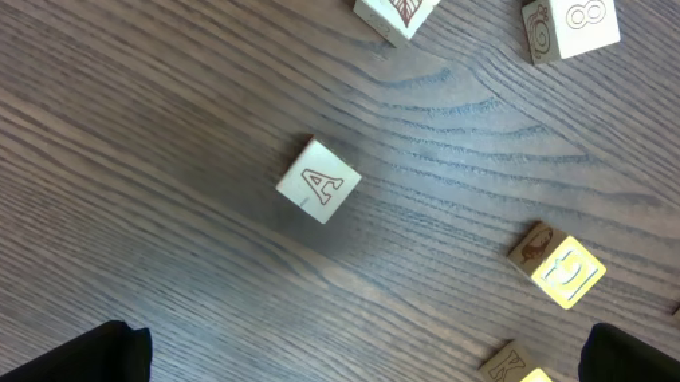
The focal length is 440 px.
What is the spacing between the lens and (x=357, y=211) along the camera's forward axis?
0.791ft

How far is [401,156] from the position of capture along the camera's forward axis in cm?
23.7

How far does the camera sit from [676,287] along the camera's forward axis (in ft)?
0.843

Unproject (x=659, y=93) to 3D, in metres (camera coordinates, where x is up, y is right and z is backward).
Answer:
(0.054, 0.178, -0.236)

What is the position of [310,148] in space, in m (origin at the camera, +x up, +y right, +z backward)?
(0.020, -0.014, -0.205)

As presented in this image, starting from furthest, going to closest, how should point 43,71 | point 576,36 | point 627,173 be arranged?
point 627,173 → point 43,71 → point 576,36

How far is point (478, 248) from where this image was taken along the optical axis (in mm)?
248

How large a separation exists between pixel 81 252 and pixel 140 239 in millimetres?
33

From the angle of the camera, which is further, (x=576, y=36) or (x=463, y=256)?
(x=463, y=256)

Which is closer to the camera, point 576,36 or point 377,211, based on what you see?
point 576,36

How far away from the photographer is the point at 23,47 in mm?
220

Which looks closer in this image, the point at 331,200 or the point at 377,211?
the point at 331,200

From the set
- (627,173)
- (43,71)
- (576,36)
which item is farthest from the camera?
(627,173)

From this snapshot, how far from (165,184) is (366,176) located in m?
0.108

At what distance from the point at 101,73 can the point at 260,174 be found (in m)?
0.095

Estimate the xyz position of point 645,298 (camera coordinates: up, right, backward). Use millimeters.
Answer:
(-65, 186, -257)

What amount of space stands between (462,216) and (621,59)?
0.398 feet

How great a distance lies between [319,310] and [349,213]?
5.9 cm

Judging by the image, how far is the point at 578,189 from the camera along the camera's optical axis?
0.800 ft

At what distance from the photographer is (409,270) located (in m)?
0.248

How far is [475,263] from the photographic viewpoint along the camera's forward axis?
24.9 centimetres

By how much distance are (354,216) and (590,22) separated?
0.149 metres

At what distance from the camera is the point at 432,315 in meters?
0.254
